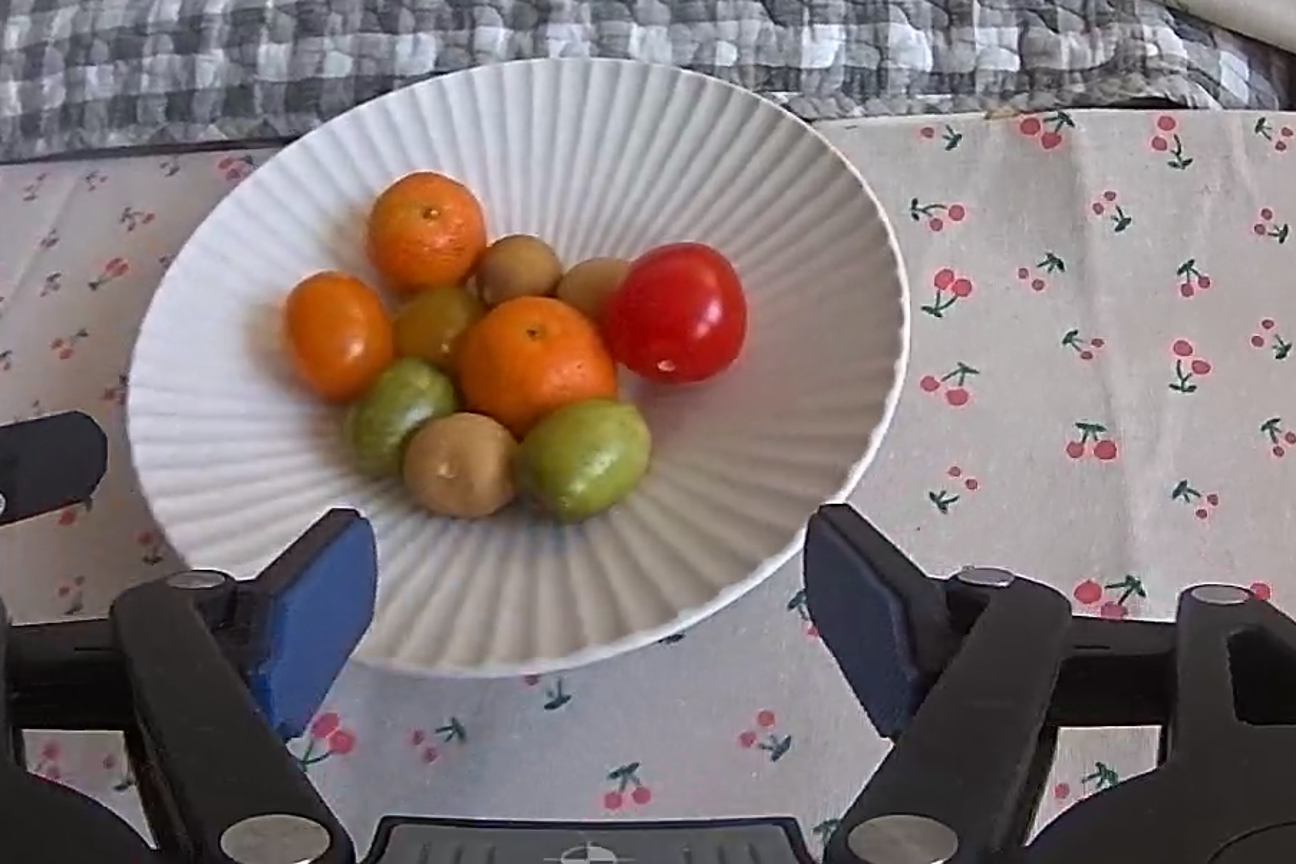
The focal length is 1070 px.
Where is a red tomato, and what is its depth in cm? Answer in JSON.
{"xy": [675, 312], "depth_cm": 27.6}
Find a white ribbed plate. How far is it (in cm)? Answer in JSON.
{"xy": [590, 128], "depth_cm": 35.1}
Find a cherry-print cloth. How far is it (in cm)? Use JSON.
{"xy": [1235, 358], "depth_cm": 27.3}
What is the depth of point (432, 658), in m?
0.217
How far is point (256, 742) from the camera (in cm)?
6.7
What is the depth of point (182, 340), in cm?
30.0
